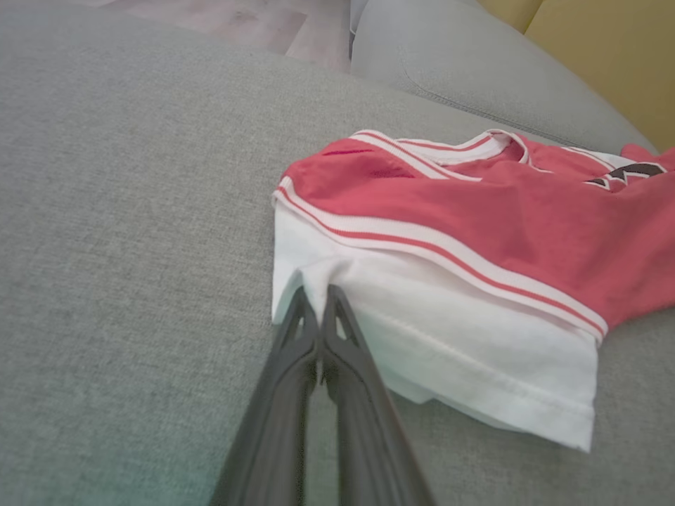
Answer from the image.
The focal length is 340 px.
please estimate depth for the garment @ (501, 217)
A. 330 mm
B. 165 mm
B
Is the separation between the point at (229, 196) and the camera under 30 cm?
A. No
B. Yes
B
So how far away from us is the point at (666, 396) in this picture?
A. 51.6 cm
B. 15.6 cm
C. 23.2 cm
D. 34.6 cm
B
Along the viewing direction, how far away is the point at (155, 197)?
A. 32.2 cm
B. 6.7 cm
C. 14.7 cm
C
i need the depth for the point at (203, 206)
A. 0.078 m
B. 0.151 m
B
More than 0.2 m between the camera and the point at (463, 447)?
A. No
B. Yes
A
